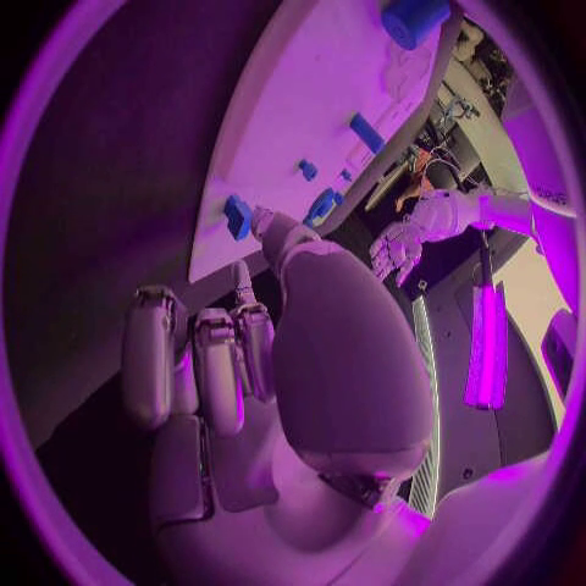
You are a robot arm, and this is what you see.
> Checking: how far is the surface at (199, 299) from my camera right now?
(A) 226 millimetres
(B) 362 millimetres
A
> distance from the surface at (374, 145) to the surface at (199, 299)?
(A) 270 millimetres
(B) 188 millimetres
A
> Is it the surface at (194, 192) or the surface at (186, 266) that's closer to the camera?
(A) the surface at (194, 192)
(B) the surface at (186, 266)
A
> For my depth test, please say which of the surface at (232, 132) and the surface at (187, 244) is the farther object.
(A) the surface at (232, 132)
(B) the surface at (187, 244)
B
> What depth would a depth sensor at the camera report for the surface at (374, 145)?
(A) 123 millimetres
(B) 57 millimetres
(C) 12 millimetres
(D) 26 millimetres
A
